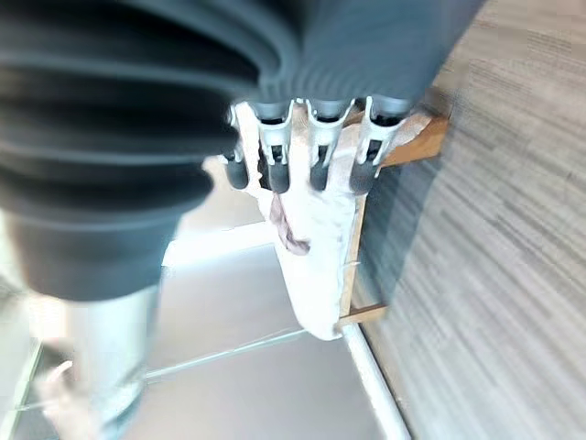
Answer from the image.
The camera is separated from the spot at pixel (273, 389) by 202 centimeters.
